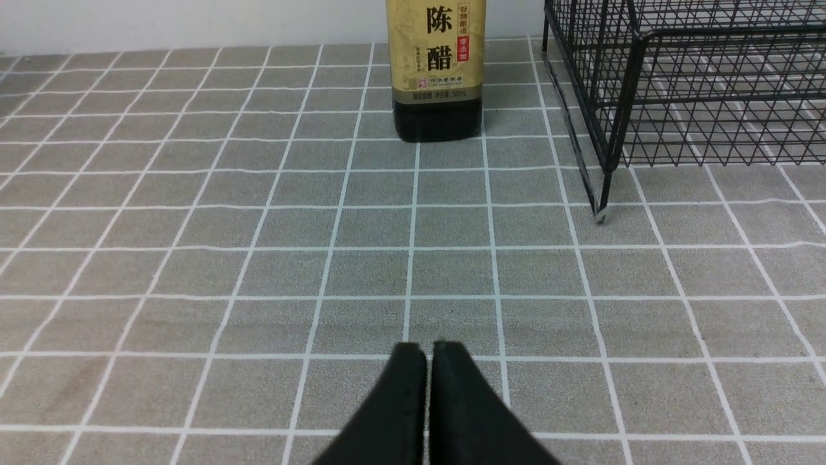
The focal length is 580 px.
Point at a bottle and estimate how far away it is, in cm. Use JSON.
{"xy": [434, 26], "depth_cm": 36.2}
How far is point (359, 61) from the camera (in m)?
0.523
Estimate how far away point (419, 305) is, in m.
0.309
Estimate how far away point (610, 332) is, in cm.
29.2
